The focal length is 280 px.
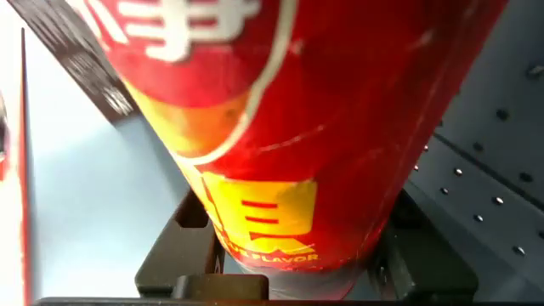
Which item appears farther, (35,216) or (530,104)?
(35,216)

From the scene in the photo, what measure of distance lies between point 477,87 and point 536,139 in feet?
0.12

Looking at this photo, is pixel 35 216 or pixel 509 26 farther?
pixel 35 216

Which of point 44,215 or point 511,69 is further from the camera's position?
point 44,215

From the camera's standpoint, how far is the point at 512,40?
0.413 feet

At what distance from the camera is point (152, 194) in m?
0.28

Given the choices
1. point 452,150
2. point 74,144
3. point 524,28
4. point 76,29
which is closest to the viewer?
point 524,28

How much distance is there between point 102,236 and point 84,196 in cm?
5.8

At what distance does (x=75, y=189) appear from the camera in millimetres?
290

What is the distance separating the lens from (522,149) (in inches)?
5.67

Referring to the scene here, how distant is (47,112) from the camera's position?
36.2 cm

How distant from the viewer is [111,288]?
0.22 m

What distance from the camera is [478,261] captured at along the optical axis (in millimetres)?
190

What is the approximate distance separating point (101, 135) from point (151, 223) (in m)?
0.15

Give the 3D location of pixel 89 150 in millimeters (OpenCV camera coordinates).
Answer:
(-212, -2, 324)

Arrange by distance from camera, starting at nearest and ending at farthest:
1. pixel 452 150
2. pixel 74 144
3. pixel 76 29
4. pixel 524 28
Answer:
pixel 524 28
pixel 452 150
pixel 76 29
pixel 74 144

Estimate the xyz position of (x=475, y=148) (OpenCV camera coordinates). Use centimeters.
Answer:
(12.3, -0.2, 16.6)

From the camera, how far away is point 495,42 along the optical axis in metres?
0.13

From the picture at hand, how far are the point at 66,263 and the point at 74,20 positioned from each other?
0.691 ft

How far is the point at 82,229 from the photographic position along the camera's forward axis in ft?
0.85

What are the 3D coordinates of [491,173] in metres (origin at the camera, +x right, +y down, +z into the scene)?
(0.132, 0.013, 0.164)

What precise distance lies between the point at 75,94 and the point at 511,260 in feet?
1.62

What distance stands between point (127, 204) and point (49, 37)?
16.2 centimetres
